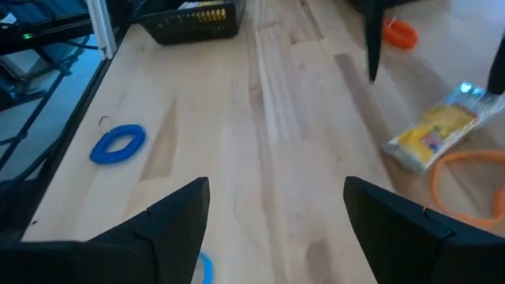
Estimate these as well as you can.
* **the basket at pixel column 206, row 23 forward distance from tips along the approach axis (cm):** 28.9
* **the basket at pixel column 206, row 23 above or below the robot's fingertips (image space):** above
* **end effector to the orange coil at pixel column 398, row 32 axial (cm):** 22.8
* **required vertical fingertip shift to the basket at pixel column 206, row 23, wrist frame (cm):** up: 8.5
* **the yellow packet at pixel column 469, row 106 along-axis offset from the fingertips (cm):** 10.0
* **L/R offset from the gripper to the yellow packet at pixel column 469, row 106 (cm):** right: 15.5
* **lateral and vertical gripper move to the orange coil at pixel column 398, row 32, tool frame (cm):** right: 15.4; up: 7.0
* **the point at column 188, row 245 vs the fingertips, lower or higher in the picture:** lower
